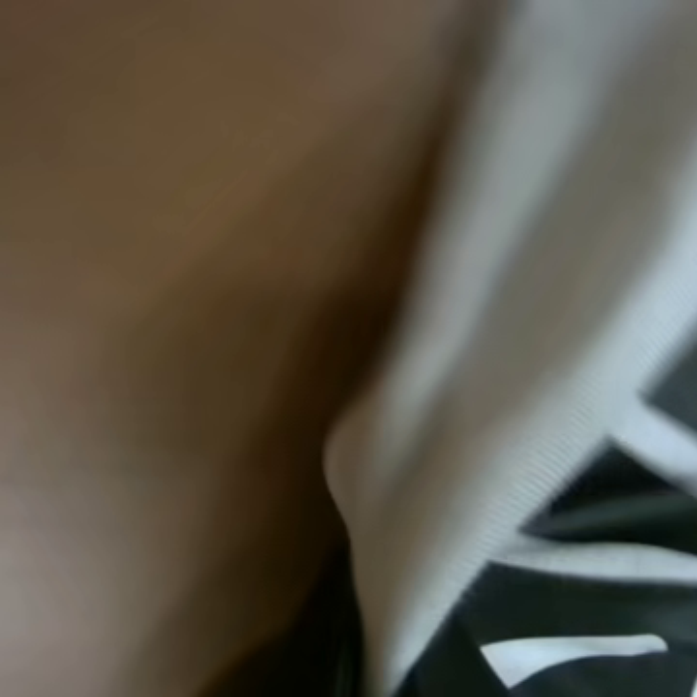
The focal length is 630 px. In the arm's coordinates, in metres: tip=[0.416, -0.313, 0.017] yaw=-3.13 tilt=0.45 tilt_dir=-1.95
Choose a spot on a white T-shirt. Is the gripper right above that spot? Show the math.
White T-shirt: at (665, 454)
Spot straight below the gripper: (357, 527)
Gap right in the picture ≈ 0.062 m
Gap up in the picture ≈ 0.012 m
Picture right, in the arm's axes = (cos(yaw), sin(yaw)) = (cos(-3.13), sin(-3.13)) = (-1.000, -0.012)
Picture up, in the arm's axes = (-sin(yaw), cos(yaw)) = (0.012, -1.000)
Move = gap right × picture right + gap up × picture up = 0.062 × (-1.000, -0.012) + 0.012 × (0.012, -1.000) = (-0.062, -0.013) m
New position = tip + move = (0.416, -0.313) + (-0.062, -0.013) = (0.354, -0.326) m
Distance to move = √((-0.062)² + (-0.013)²) = 0.063 m
Lined up (within 0.02 m)? 0.063 ≥ 0.02, so no
